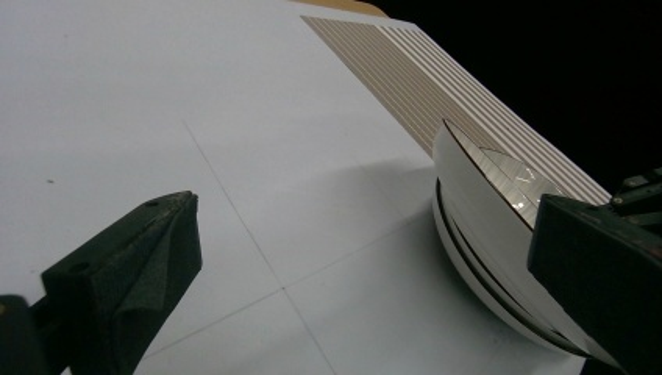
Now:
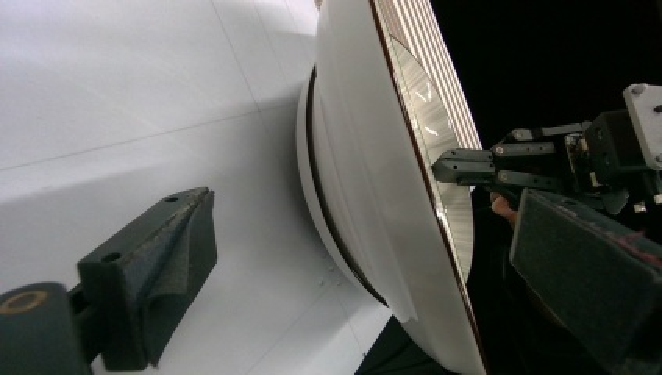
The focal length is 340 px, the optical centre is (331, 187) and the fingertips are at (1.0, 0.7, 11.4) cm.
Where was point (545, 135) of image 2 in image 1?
[660, 174]
